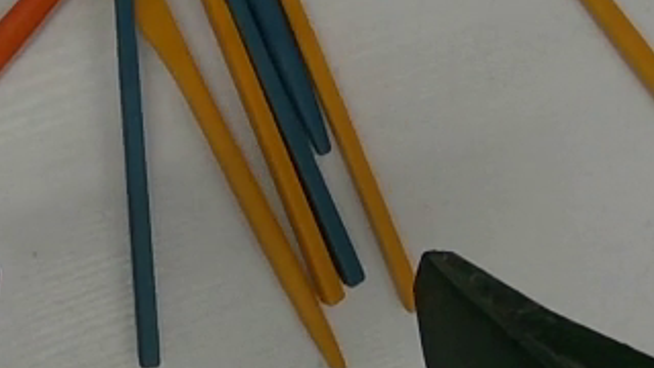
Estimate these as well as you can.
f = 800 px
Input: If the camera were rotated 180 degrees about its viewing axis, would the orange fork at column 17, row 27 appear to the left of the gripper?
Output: no
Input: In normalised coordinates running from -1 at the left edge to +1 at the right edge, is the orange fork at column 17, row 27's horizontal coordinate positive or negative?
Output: negative
